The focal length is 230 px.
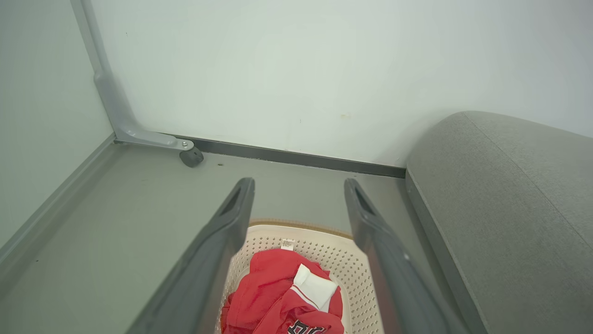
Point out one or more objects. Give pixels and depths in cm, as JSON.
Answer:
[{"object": "basket", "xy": [331, 253], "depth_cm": 46.1}]

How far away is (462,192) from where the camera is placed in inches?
18.94

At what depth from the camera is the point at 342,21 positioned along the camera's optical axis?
0.467 meters

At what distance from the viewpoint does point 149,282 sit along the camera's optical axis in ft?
1.367

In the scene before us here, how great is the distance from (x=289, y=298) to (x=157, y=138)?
52.6 cm

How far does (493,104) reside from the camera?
1.980ft

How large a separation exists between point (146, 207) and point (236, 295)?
1.049ft

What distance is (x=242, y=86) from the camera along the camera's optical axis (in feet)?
1.835

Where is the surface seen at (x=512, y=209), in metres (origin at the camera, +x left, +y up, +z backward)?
(-0.384, -0.058, -0.383)

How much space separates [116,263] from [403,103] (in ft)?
2.521

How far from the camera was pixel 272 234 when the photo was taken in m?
0.429

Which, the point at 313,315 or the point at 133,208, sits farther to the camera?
the point at 133,208

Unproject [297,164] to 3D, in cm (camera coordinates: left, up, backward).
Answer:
(0.1, 4.4, -74.2)

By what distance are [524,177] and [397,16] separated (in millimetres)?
405

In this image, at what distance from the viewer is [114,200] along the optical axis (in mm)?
515

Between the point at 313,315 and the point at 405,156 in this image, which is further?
the point at 405,156

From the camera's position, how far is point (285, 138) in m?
0.675

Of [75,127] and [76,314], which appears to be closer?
[76,314]
